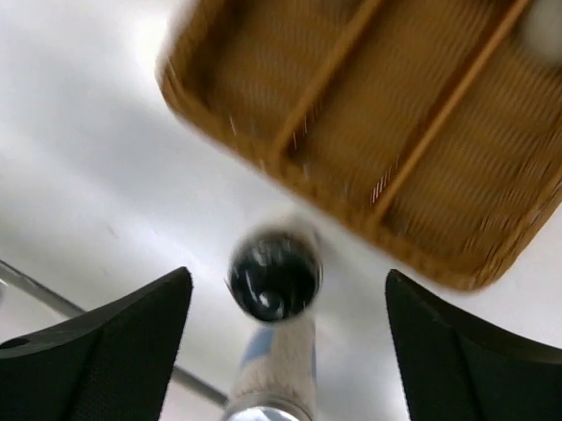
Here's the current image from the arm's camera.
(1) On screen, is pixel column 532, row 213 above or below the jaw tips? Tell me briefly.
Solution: Pixel column 532, row 213 appears above the jaw tips in the picture.
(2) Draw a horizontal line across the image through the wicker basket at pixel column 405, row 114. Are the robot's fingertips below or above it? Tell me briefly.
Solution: In the image, the robot's fingertips are below the wicker basket at pixel column 405, row 114.
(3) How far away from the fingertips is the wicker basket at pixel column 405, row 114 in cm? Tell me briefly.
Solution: 22.1cm, roughly.
